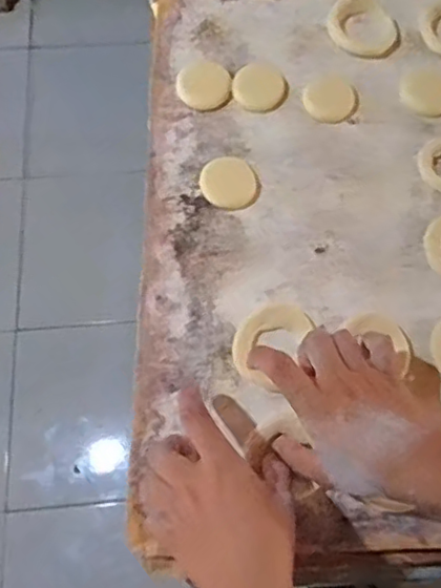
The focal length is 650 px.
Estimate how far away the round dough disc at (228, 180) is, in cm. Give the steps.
Opposite edges: (197, 183), (259, 183)
Physical size ≈ 5.6 cm
Size in the image = 259 - 197 = 62 px
Depth = focal length × physical size / size in the image = 650 × 5.6 / 62 = 58.7 cm
